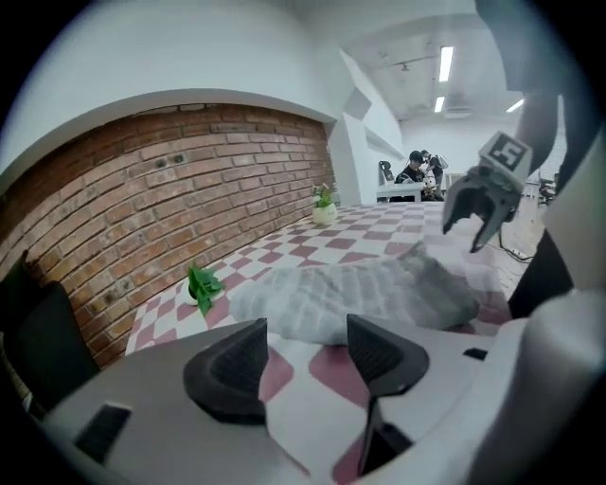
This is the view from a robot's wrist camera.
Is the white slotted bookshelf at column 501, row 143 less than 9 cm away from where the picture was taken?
Not in this picture
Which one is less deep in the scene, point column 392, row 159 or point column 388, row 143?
Point column 388, row 143
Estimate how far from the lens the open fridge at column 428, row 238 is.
Not in this picture
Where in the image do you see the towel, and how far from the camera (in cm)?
column 350, row 298, 21.2 cm
